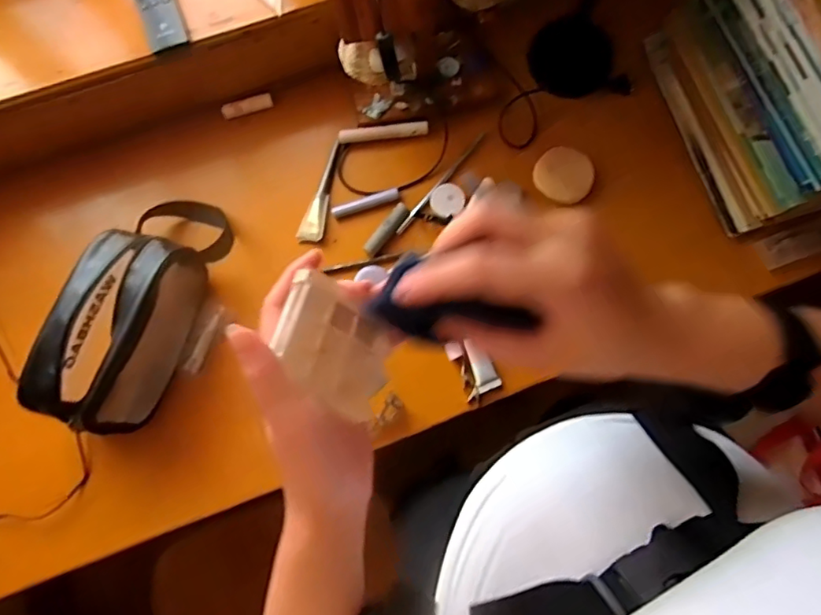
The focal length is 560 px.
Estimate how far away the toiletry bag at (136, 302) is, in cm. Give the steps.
Opposite edges: (187, 201), (75, 431)
Real size ≈ 28.8 cm
Size in the image = √((187 − 75)² + (431 − 201)²) = 256 px
Distance from the camera = focal length × real size / size in the image = 560 × 28.8 / 256 = 63.0 cm
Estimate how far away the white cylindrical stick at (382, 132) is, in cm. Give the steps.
Opposite edges: (337, 138), (428, 127)
Real size ≈ 12.0 cm
Size in the image = √((428 − 337)² + (138 − 127)²) = 92 px
Distance from the camera = focal length × real size / size in the image = 560 × 12.0 / 92 = 73.0 cm
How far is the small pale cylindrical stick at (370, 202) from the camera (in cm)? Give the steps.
Opposite edges: (331, 214), (399, 193)
Real size ≈ 9.0 cm
Size in the image = √((399 − 331)² + (214 − 193)²) = 71 px
Distance from the camera = focal length × real size / size in the image = 560 × 9.0 / 71 = 71.0 cm
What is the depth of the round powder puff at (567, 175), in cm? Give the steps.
Opposite edges: (532, 175), (595, 175)
Real size ≈ 8.1 cm
Size in the image = 595 − 532 = 63 px
Distance from the camera = focal length × real size / size in the image = 560 × 8.1 / 63 = 72.0 cm
